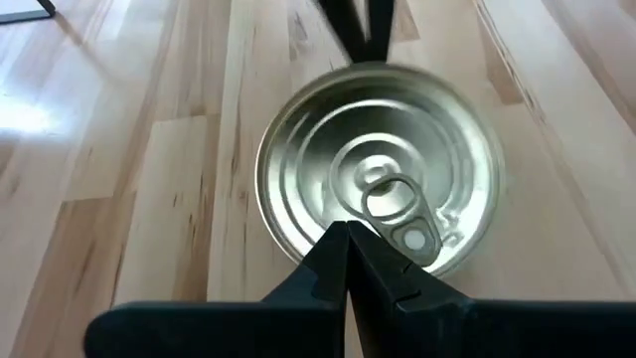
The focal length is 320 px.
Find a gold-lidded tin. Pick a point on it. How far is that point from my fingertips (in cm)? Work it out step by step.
Where the fingertips would meet: pixel (349, 237), depth ≈ 11.0 cm
Gold-lidded tin: pixel (379, 120), depth ≈ 13.0 cm
Forward = object depth − fingertip depth = 13.0 − 11.0 = 2.0 cm
Right of the fingertips ≈ 1.4 cm
Down from the fingertips ≈ -4.4 cm
Straight-line distance = √(forward² + right² + down²) = √(2.0² + 1.4² + (-4.4)²) = 5.0 cm
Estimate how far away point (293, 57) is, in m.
0.190
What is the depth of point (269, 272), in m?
0.137
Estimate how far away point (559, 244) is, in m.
0.131
